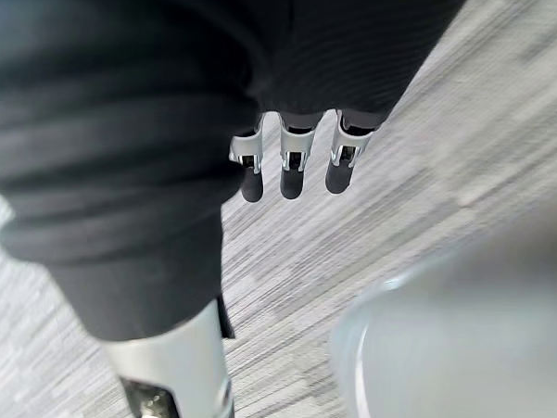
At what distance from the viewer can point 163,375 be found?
57mm

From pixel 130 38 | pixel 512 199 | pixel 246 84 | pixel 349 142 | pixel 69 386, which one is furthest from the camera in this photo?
pixel 69 386

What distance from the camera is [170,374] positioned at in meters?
0.058

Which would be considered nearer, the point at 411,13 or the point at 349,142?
the point at 411,13

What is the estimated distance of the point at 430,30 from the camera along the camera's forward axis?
0.239 ft

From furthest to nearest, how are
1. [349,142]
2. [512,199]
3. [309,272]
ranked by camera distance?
[309,272], [512,199], [349,142]

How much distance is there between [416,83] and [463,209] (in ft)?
0.870

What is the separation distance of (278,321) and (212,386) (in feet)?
2.306

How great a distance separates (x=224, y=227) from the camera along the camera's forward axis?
2.689ft

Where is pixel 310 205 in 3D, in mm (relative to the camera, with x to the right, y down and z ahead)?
(79, -8, 685)

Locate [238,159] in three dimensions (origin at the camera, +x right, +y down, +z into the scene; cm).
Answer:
(-2.3, -2.8, 15.8)

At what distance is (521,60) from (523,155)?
165 millimetres

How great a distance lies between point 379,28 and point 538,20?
65.6 cm

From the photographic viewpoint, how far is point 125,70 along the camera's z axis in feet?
0.142

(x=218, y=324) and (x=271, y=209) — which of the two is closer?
(x=218, y=324)

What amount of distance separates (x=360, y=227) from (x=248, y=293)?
360mm

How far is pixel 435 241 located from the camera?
54.7 centimetres

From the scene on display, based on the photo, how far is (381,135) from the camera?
60.5 cm

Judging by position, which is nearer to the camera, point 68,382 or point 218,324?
point 218,324

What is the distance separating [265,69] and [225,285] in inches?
31.54

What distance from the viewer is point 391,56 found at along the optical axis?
0.077 m

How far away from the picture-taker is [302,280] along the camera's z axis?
69.2 centimetres

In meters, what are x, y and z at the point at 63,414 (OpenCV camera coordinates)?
(-0.998, 0.955, 1.233)
